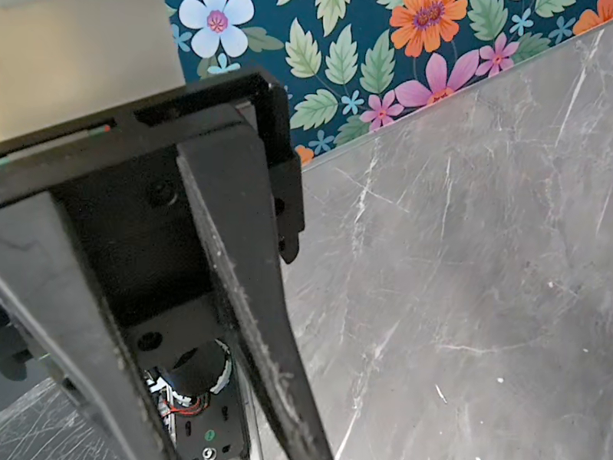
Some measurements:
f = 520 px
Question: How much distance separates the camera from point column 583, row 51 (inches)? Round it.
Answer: 26

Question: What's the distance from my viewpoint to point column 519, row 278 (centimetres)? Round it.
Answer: 49

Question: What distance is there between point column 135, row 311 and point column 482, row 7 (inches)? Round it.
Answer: 27

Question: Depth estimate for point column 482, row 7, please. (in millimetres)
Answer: 718

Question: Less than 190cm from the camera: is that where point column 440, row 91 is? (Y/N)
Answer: Y.

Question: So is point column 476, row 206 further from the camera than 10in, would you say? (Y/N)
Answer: Y.

